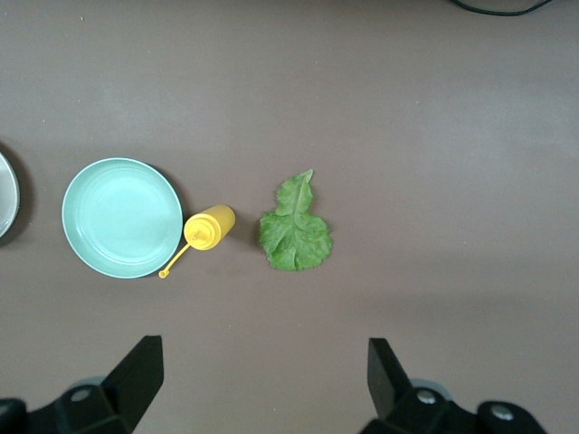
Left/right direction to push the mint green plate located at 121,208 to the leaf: right.
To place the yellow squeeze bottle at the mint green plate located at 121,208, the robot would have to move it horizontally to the left in the image.
